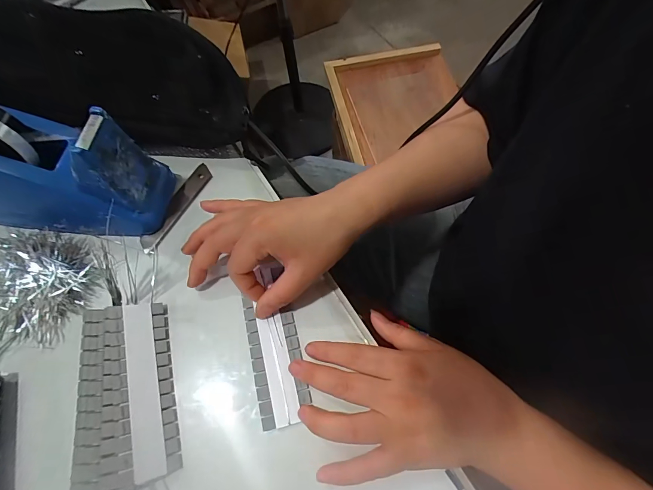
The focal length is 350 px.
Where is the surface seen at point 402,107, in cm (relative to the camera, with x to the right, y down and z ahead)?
(18.0, -32.7, 83.5)

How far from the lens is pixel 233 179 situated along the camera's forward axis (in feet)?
1.167

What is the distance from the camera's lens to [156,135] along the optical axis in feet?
1.131

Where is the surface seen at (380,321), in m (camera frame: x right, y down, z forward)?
(0.045, 0.064, 0.295)

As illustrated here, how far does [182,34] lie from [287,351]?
0.936ft

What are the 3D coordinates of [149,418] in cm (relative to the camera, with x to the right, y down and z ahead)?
(-13.0, 12.8, 25.8)

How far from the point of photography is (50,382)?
0.914 ft

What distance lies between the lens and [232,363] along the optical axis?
0.930ft

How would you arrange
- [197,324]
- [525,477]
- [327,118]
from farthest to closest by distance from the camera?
[327,118] → [197,324] → [525,477]

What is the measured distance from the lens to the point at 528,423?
0.236 m

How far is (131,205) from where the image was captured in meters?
0.302

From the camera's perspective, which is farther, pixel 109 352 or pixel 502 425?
pixel 109 352

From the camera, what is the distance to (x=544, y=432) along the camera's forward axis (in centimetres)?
23.3

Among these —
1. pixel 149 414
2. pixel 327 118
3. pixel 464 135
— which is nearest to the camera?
pixel 149 414

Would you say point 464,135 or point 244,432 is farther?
point 464,135

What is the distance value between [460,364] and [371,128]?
660 mm

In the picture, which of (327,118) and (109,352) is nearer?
(109,352)

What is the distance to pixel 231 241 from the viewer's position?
28.1cm

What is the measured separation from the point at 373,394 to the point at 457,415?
5.6 centimetres

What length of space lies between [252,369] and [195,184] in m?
0.190

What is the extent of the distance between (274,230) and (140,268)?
5.74 inches

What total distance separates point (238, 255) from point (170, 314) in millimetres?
92

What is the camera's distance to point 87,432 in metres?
0.240
